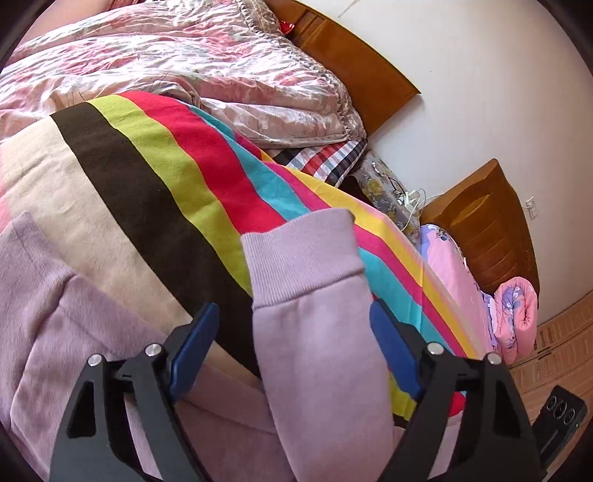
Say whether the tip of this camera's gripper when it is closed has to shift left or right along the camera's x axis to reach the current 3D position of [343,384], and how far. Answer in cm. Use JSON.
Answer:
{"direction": "right", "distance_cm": 3.1}

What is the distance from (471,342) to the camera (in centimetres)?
42.9

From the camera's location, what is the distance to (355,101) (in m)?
1.127

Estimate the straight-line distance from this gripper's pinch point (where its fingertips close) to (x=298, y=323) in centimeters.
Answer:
2.5

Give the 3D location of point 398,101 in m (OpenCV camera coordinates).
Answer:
(0.583, -0.814, 1.036)

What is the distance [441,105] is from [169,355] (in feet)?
5.012

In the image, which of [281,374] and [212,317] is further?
[281,374]

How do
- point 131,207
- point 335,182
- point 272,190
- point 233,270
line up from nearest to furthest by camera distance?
point 131,207, point 233,270, point 272,190, point 335,182

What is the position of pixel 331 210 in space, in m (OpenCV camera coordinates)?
(0.030, -0.029, 0.194)

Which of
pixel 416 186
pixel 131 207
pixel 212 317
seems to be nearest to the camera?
pixel 212 317

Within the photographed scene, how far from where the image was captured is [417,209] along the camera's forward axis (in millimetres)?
1272

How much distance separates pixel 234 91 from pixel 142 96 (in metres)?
0.427

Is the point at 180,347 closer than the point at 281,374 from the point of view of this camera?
Yes

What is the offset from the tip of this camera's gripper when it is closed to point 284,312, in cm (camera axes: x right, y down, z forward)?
(-0.8, 1.0, 1.7)

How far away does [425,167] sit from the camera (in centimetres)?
125.0

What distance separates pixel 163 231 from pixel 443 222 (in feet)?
5.035

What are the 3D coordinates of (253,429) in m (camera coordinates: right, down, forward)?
(-0.027, 0.117, 0.108)

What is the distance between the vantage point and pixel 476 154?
1035 mm

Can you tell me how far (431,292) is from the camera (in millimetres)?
362

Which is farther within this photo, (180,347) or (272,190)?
(272,190)

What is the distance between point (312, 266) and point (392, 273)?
188 mm

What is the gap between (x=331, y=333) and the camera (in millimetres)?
145

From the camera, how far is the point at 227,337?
0.429 feet

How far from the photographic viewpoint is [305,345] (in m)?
0.141

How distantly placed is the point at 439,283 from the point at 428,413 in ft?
1.444

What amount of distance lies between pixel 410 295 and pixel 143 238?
0.340 metres

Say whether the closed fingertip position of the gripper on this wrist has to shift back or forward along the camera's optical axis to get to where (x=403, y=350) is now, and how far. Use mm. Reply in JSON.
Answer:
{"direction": "back", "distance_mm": 55}
